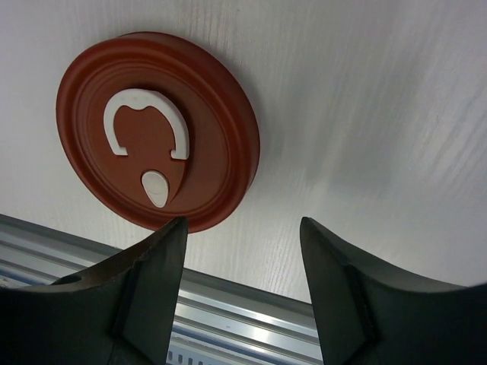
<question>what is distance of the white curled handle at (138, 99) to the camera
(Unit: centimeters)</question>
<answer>Approximately 14.7 centimeters.</answer>
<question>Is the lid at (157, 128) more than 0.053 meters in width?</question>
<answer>Yes.</answer>
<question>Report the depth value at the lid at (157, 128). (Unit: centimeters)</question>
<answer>Approximately 15.3 centimeters.</answer>
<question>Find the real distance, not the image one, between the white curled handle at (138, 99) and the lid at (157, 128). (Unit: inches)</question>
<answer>Approximately 0.7 inches.</answer>
